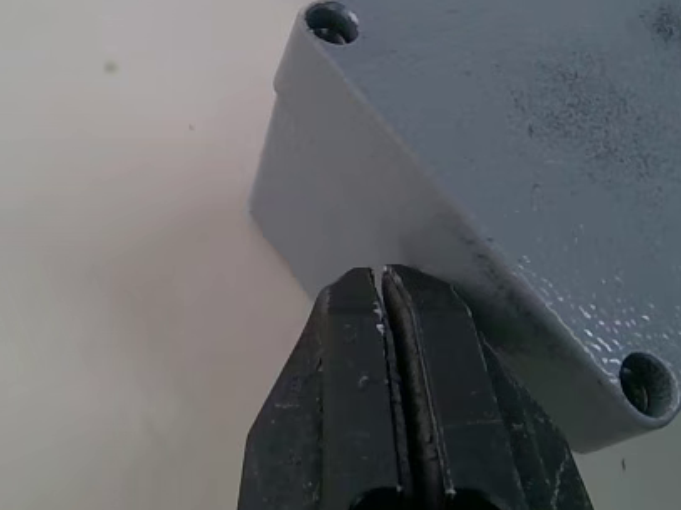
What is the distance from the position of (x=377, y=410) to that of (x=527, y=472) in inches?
0.59

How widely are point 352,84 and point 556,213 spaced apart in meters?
0.033

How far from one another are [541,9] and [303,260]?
0.060m

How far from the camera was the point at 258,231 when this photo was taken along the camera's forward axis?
0.136 metres

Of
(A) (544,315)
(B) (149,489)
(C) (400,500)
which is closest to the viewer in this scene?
(C) (400,500)

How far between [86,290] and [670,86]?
108 mm

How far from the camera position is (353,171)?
9.8 cm

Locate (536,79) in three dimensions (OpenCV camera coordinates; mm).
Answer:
(29, -26, 99)

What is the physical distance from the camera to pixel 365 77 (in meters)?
0.090

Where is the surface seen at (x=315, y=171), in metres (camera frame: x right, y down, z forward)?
(-0.004, -0.014, 0.107)

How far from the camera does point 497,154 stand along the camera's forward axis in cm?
9.2

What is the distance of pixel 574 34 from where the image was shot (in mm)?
107

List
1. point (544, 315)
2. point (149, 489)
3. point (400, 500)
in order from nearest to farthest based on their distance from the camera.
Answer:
point (400, 500)
point (544, 315)
point (149, 489)

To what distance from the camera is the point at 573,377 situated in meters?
0.086

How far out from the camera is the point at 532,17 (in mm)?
106

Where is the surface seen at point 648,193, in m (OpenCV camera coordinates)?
(0.044, -0.009, 0.096)

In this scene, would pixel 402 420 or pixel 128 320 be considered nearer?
pixel 402 420

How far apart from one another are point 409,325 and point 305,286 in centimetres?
5.1

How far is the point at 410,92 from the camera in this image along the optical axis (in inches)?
3.60

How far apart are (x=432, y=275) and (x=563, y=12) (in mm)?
51

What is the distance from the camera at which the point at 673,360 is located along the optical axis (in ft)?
0.287

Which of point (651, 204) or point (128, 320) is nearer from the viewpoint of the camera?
point (651, 204)

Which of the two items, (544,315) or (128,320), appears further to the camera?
(128,320)
